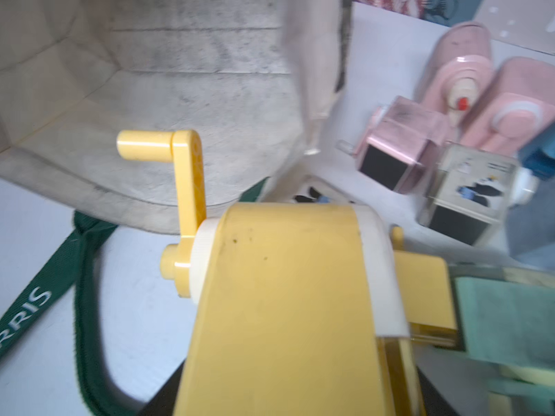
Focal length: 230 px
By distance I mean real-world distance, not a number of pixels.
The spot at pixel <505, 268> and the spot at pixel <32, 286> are 39.9 cm apart.
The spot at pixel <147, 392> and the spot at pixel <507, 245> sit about 35.2 cm from each other.
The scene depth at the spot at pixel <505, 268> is 16.1 cm.
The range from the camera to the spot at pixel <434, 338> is 15.7 cm.
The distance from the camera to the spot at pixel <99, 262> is 24.8 cm.
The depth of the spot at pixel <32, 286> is 23.2 cm.
